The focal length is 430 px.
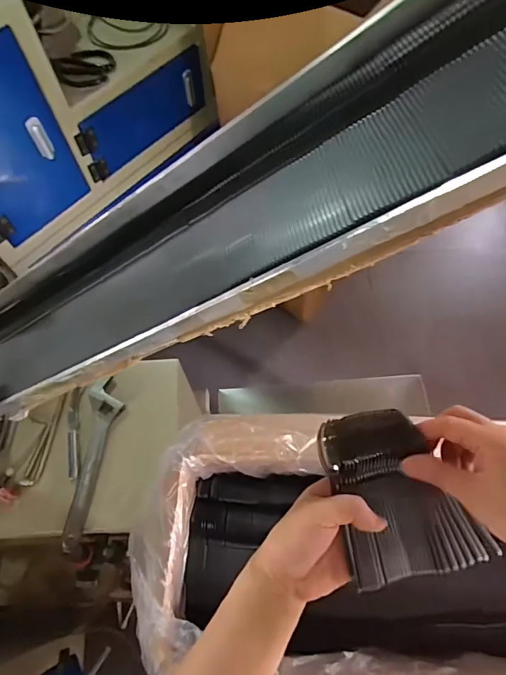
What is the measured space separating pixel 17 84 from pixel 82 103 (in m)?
0.147

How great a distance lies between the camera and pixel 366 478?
13.78 inches

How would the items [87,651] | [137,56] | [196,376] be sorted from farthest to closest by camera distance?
[196,376] > [87,651] > [137,56]

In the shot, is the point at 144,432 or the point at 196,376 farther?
the point at 196,376

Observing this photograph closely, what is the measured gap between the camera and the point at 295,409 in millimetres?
1642

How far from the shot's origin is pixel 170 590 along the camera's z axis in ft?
1.614

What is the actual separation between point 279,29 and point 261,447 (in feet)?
2.953

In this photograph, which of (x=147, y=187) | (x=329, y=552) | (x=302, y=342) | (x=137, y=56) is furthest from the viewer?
(x=302, y=342)

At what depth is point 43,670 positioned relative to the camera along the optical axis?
91.3 centimetres

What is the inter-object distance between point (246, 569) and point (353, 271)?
0.824 ft

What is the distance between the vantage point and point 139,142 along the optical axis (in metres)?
1.034

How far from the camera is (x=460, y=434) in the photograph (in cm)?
32.1

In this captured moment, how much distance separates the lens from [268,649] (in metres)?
0.320

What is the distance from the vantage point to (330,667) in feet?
1.556

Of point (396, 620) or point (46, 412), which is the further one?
point (46, 412)

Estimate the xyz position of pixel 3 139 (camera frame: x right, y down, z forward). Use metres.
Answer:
(-0.471, -0.373, 0.805)

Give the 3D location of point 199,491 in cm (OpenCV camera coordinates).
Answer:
(-8.2, 23.6, 65.4)

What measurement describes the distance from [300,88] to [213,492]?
0.550 metres

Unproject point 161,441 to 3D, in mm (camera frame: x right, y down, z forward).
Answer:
(-168, 192, 788)

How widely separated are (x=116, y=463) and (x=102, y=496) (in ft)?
0.187

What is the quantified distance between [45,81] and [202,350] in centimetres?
87.5

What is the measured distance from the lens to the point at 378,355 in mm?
1588

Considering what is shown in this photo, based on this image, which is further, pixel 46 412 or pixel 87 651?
pixel 87 651
